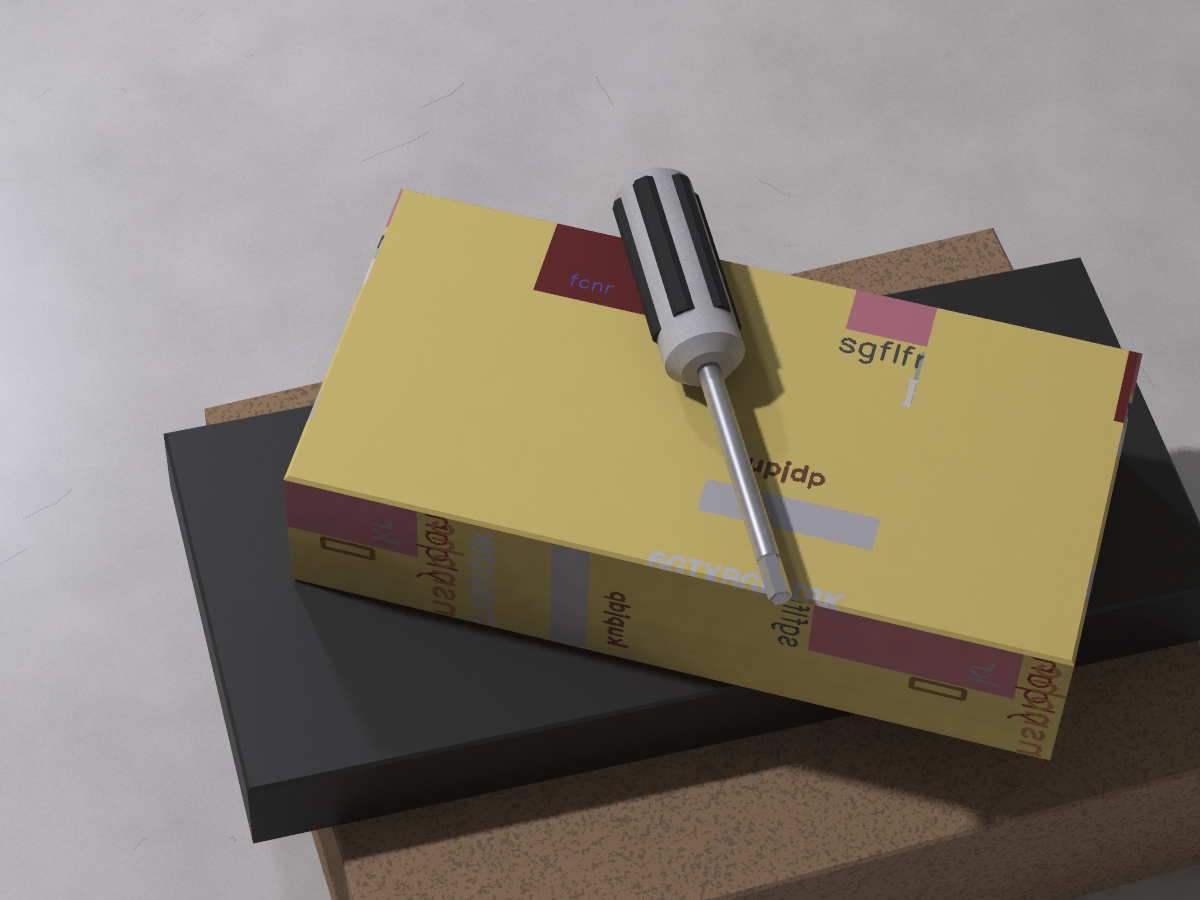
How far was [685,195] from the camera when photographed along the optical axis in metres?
0.741

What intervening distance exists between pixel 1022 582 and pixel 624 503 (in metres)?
0.086

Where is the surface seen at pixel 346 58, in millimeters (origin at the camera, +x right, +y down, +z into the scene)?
(-71, -109, 936)

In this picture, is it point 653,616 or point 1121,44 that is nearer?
point 653,616

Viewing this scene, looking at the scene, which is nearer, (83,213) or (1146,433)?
(1146,433)

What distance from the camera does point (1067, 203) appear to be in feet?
2.989

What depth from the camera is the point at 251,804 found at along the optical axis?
718mm

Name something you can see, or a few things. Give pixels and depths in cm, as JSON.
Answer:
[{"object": "box", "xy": [621, 502], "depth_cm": 71.3}]

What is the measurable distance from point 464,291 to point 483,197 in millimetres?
164

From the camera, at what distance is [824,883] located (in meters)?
0.737

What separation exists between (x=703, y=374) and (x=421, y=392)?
0.203 feet

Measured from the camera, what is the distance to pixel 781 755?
2.459ft

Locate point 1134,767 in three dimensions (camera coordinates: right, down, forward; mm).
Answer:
(120, 71, 750)

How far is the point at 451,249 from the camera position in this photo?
754 mm

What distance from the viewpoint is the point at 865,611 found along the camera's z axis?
0.698 meters

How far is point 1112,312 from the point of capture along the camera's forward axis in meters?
0.889

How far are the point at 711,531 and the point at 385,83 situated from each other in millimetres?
265

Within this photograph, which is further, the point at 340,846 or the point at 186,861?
the point at 186,861
